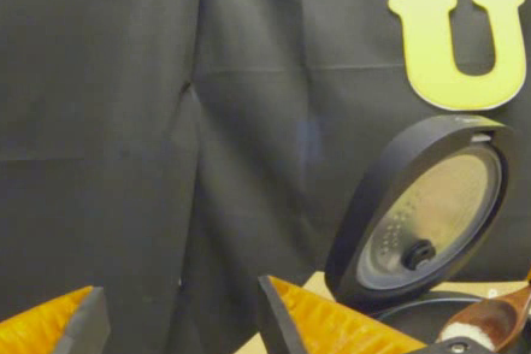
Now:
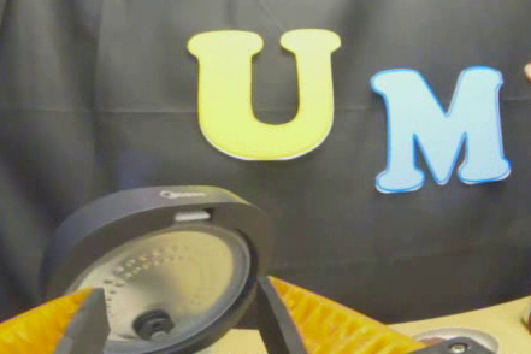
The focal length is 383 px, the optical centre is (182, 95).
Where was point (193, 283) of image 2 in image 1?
[456, 213]
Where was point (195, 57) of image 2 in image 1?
[397, 14]
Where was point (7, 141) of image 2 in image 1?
[222, 104]
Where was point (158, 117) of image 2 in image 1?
[368, 72]
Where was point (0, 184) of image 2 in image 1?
[215, 146]
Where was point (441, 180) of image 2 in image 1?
out of view
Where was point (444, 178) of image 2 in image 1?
out of view
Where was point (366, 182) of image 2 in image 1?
out of view
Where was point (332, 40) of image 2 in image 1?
out of view
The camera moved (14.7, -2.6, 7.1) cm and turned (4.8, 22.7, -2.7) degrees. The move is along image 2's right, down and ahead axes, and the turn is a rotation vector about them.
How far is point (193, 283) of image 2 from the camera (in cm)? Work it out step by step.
Same point in image 1: (456, 213)
Lens distortion: too large to triangulate
Depth by eye ≈ 34.8 cm
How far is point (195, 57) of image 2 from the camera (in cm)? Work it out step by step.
Same point in image 1: (397, 14)
Lens distortion: too large to triangulate
Depth by eye ≈ 88.7 cm
